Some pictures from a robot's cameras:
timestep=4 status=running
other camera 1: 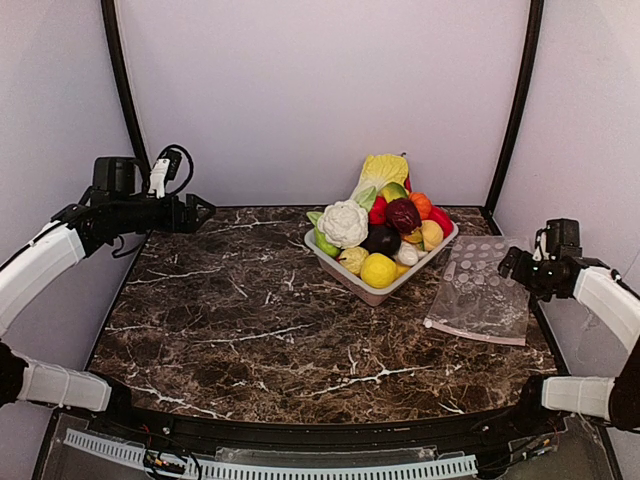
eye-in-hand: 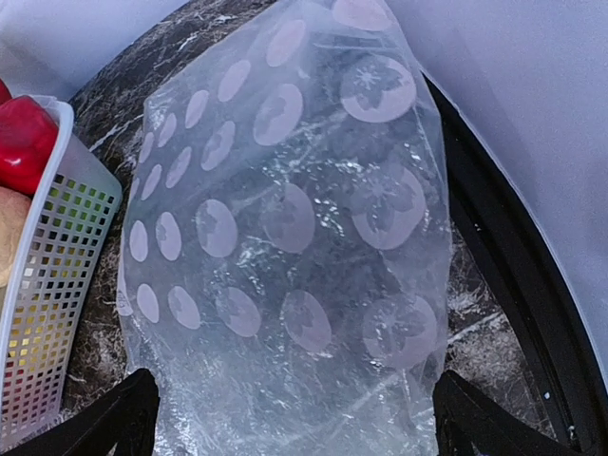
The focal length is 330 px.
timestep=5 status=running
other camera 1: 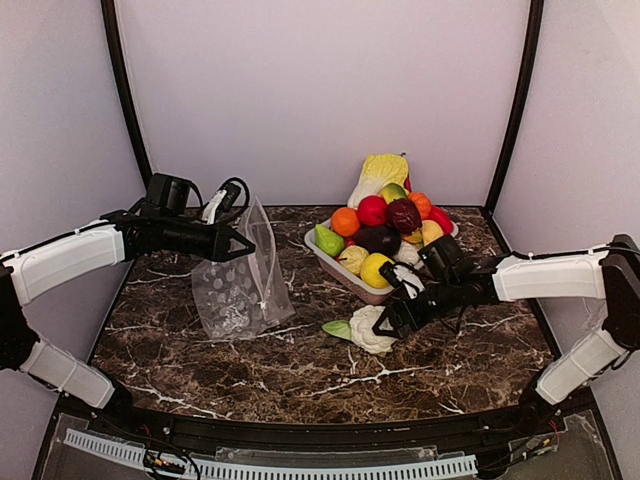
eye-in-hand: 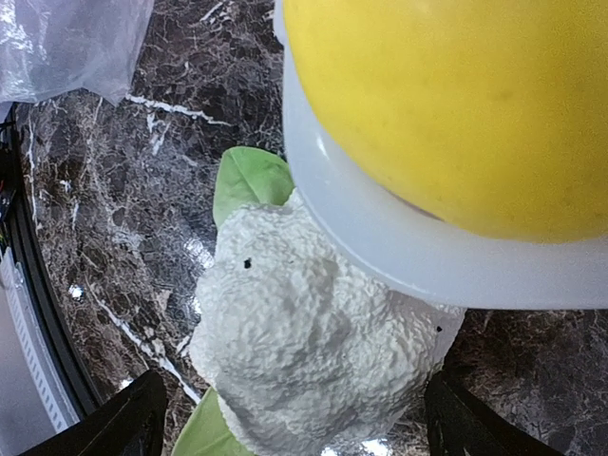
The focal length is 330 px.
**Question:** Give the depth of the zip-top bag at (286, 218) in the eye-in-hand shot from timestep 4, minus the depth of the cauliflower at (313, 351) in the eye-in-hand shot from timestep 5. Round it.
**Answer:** 3 cm

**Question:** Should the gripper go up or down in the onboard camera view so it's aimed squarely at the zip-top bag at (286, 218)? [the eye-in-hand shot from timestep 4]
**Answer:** up

